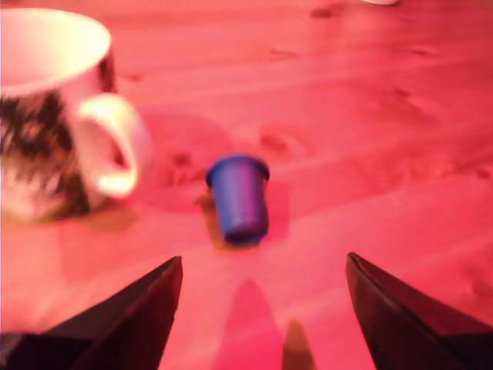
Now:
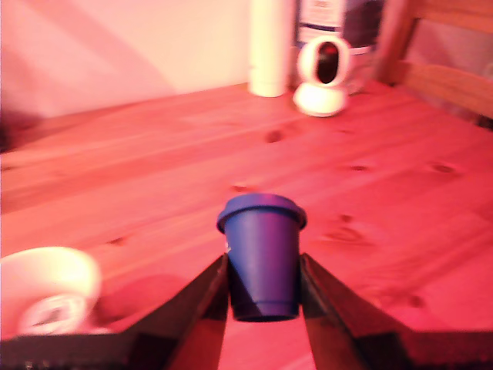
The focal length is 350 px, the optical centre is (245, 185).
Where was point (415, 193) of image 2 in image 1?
[483, 81]
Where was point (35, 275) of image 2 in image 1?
[36, 49]
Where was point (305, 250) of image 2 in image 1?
[352, 114]
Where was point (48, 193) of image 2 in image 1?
hidden
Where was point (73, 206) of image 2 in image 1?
hidden
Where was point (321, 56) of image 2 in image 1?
out of view
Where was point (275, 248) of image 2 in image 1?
moved
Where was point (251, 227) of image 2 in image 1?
moved
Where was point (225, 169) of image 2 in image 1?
[262, 35]
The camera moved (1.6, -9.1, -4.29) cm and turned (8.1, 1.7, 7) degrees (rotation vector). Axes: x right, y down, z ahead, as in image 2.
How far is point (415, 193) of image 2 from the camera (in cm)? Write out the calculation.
Same point in image 1: (483, 81)
Lens distortion: small
With the camera's turn undone = (483, 81) rotated by (-8.1, -1.7, -7) degrees = (449, 109)
Parallax in y = 109 - 193 = -84 px
Pixels from centre = 109 - 185 = -76 px
Depth = (focal length * move down - pixels from centre * move ahead) / parallax = (350 * (-9.1) - (-76) * (-4.29)) / (-84) = (-3185 - 326.04) / (-84) = -3511.04 / (-84) = 41.8 cm
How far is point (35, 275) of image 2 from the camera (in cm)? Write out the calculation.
Same point in image 1: (36, 49)
Lens distortion: small
With the camera's turn undone = (36, 49) rotated by (-8.1, -1.7, -7) degrees = (18, 127)
Parallax in y = 127 - 275 = -148 px
Pixels from centre = 127 - 185 = -58 px
Depth = (focal length * move down - pixels from centre * move ahead) / parallax = (350 * (-9.1) - (-58) * (-4.29)) / (-148) = (-3185 - 248.82) / (-148) = -3433.82 / (-148) = 23.2 cm
